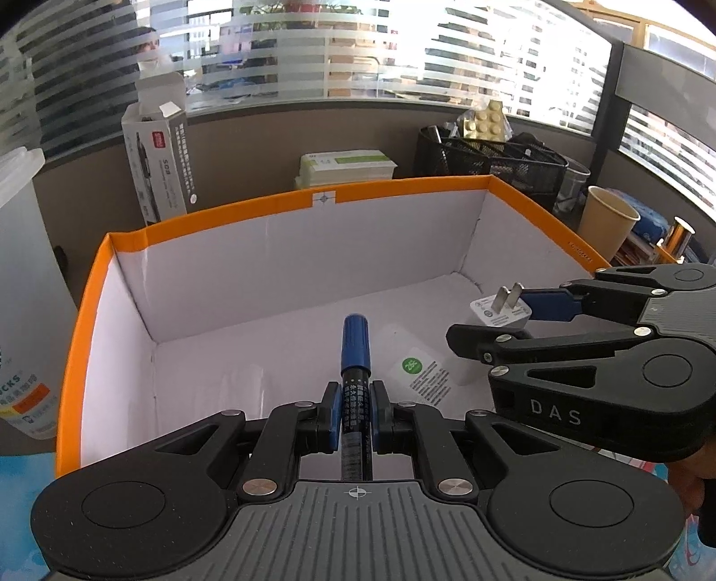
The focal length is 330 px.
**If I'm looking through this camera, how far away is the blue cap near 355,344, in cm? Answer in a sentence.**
The blue cap near 355,344 has a depth from the camera of 16.2 cm.

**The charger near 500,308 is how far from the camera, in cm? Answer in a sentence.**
Measured from the camera, the charger near 500,308 is 16.9 cm away.

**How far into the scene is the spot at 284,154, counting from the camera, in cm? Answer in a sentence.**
The spot at 284,154 lies at roughly 32.9 cm from the camera.

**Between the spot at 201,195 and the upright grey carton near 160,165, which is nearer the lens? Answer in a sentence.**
Comparing the upright grey carton near 160,165 and the spot at 201,195, the smaller distance from the camera belongs to the upright grey carton near 160,165.

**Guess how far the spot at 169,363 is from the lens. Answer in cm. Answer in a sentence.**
The depth of the spot at 169,363 is 21.5 cm.

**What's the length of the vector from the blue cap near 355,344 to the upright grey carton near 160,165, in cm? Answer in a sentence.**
From the blue cap near 355,344 to the upright grey carton near 160,165 it is 23.7 cm.

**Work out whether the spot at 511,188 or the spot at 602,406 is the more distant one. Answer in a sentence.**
From the camera's viewpoint, the farther of the spot at 511,188 and the spot at 602,406 is the spot at 511,188.

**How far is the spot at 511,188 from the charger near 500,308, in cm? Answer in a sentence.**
From the spot at 511,188 to the charger near 500,308 it is 11.6 cm.

